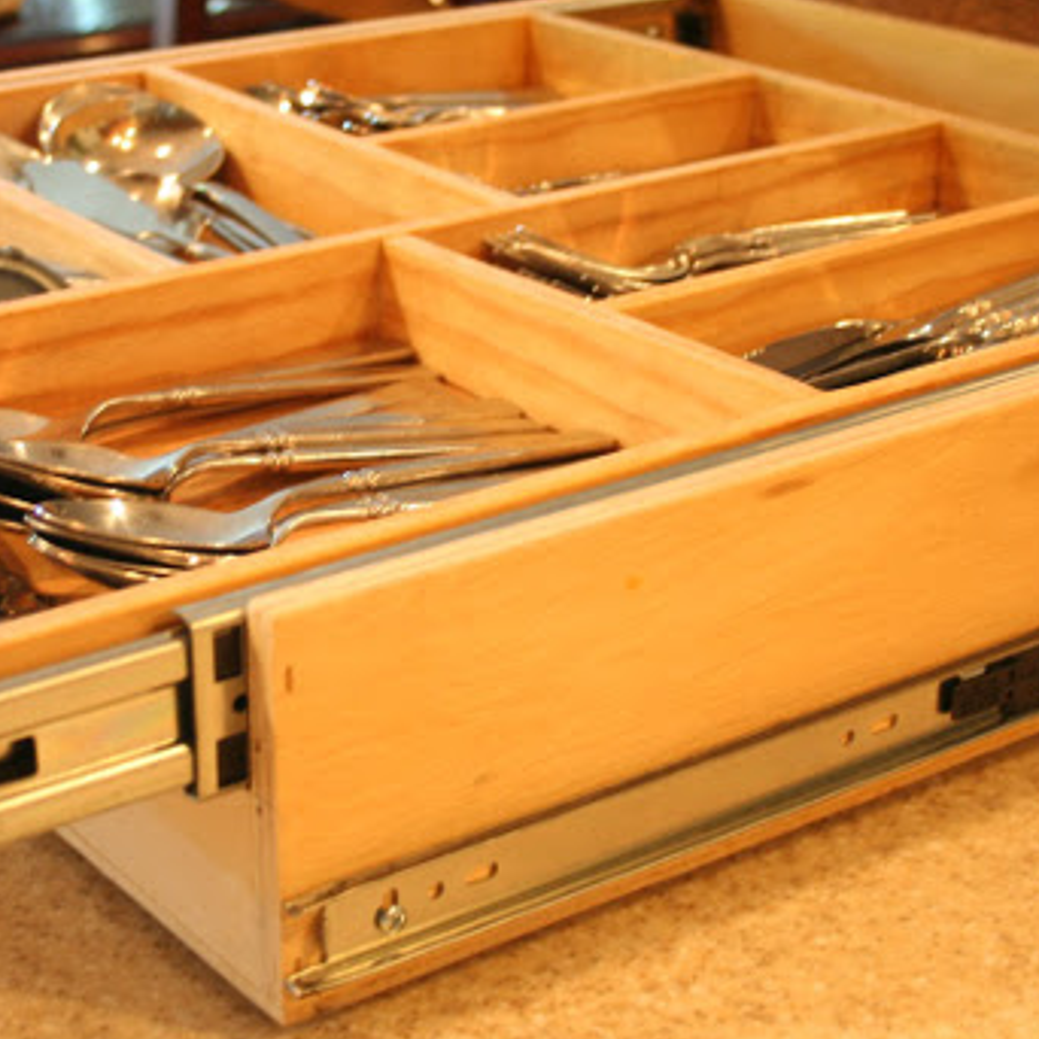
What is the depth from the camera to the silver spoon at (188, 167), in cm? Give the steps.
Edge pixels: (50, 99), (308, 236)
Real size parallel to the image plane ≈ 16.0 cm
Size in pixels = √((308 - 50)² + (236 - 99)²) = 292 px
Focal length ≈ 2120 px
Distance from the camera = focal length · real size / size in pixels = 2120 · 16.0 / 292 = 116.2 cm
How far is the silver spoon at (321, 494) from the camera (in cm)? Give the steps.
Edge pixels: (30, 528), (616, 446)
Real size parallel to the image plane ≈ 19.6 cm
Size in pixels = √((616 - 30)² + (528 - 446)²) = 592 px
Distance from the camera = focal length · real size / size in pixels = 2120 · 19.6 / 592 = 70.2 cm
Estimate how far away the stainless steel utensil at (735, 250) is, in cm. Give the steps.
Edge pixels: (482, 244), (926, 221)
Real size parallel to the image plane ≈ 20.6 cm
Size in pixels = √((926 - 482)² + (244 - 221)²) = 445 px
Distance from the camera = focal length · real size / size in pixels = 2120 · 20.6 / 445 = 98.1 cm
